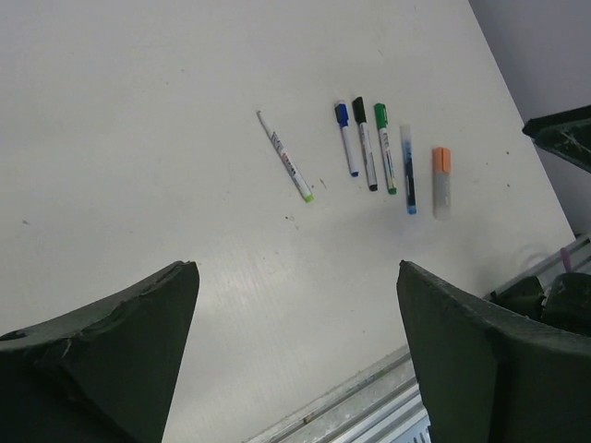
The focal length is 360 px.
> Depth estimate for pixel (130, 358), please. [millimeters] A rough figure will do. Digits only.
92
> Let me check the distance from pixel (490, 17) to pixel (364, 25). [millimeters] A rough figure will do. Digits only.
333
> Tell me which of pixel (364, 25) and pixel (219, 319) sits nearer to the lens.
pixel (219, 319)
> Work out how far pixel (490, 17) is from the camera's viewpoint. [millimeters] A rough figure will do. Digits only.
719
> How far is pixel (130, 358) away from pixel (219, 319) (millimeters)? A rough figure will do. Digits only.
296
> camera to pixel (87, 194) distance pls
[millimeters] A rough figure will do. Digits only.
354
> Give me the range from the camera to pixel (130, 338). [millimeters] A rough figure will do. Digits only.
92
